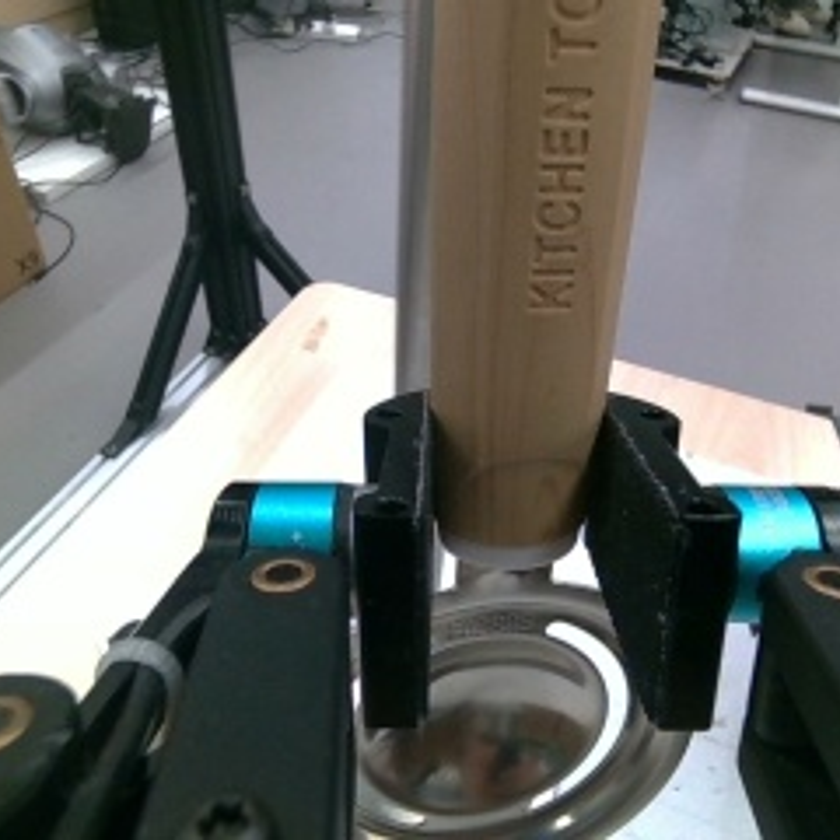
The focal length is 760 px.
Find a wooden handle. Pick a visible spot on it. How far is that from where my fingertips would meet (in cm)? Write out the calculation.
Where the fingertips would meet: pixel (506, 470), depth: about 11.4 cm
Wooden handle: pixel (540, 61), depth: about 8.0 cm
Forward = object depth - fingertip depth = 8.0 - 11.4 = -3.4 cm
Right of the fingertips: about 0.1 cm
Down from the fingertips: about -4.5 cm
Distance = sqrt(forward^2 + right^2 + down^2) = sqrt((-3.4)^2 + 0.1^2 + (-4.5)^2) = 5.6 cm
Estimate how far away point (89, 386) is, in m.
1.41
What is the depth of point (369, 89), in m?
2.47
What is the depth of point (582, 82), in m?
0.08
